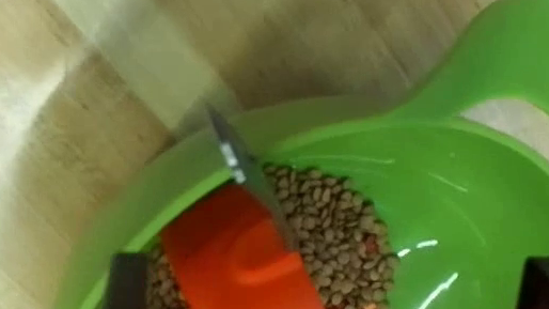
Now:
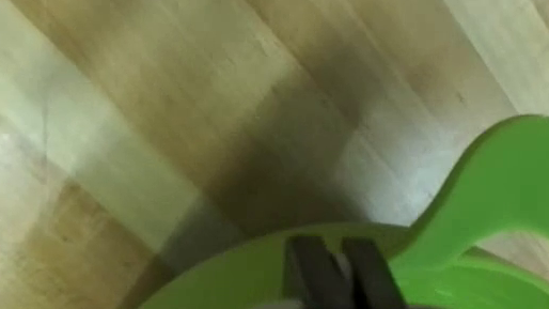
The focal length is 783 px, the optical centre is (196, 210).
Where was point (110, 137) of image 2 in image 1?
[133, 9]
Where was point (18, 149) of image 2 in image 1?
[45, 11]
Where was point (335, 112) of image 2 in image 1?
[353, 7]
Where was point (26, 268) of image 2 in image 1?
[45, 132]
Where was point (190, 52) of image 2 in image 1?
out of view
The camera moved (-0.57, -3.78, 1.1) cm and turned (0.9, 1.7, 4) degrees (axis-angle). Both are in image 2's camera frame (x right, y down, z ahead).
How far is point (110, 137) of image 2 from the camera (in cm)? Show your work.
Same point in image 1: (133, 9)
Lens distortion: small
With the camera's turn undone = (133, 9) rotated by (-0.9, -1.7, -4) degrees = (96, 27)
Shift in y = 27 − 137 = -110 px
Pixels from centre = 27 − 210 = -183 px
Depth = (focal length × move down − pixels from centre × move ahead) / shift = (783 × (-3.78) − (-183) × 1.1) / (-110) = (-2959.74 − (-201.3)) / (-110) = -2758.44 / (-110) = 25.1 cm
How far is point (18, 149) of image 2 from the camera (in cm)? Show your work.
Same point in image 1: (45, 11)
Lens distortion: small
With the camera's turn undone = (45, 11) rotated by (-0.9, -1.7, -4) degrees = (8, 35)
Shift in y = 35 − 149 = -114 px
Pixels from centre = 35 − 210 = -175 px
Depth = (focal length × move down − pixels from centre × move ahead) / shift = (783 × (-3.78) − (-175) × 1.1) / (-114) = (-2959.74 − (-192.5)) / (-114) = -2767.24 / (-114) = 24.3 cm
